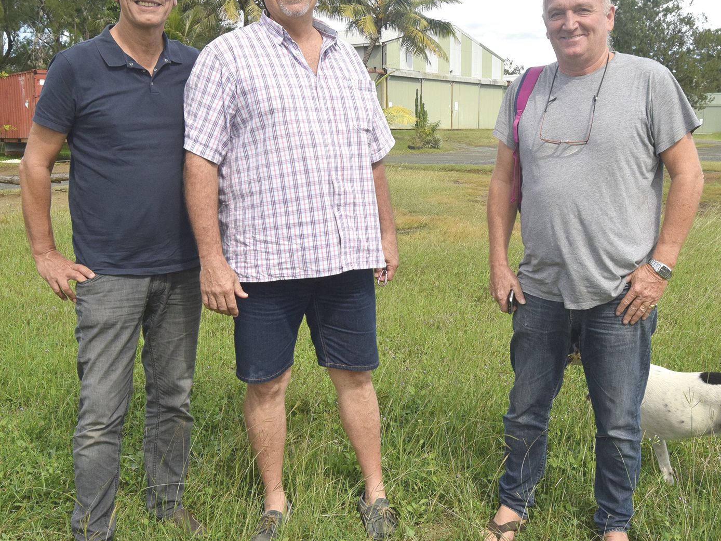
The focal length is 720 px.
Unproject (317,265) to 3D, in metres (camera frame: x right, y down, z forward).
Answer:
(-0.16, -0.02, 2.64)

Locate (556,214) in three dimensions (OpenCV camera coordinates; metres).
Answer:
(0.71, -0.20, 2.58)

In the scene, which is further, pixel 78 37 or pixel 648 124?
pixel 78 37

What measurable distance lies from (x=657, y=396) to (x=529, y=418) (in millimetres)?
665

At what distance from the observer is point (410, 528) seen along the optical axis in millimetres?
2719

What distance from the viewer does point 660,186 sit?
2637 mm

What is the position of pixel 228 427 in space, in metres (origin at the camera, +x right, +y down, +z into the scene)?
(-0.65, 0.78, 3.65)

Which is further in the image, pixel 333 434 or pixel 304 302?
pixel 333 434

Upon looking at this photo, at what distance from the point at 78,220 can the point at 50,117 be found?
37cm

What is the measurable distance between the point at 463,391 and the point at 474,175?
17.3 m

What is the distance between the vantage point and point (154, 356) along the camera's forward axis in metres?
2.89

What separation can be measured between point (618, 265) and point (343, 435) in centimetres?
160

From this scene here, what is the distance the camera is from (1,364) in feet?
14.4

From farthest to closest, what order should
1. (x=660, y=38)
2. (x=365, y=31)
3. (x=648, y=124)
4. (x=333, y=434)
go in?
(x=660, y=38), (x=365, y=31), (x=333, y=434), (x=648, y=124)

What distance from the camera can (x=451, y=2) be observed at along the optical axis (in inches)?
1543

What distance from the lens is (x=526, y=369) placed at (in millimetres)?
2774

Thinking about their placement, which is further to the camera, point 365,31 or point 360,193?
point 365,31

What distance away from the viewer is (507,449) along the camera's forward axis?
3.02 m

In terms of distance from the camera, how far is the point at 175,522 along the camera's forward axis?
9.42 feet

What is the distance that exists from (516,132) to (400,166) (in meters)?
21.4

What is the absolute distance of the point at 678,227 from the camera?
2542 mm

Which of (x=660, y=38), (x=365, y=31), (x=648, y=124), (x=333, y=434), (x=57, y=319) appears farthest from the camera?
(x=660, y=38)

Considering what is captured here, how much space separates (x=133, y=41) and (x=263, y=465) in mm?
1686
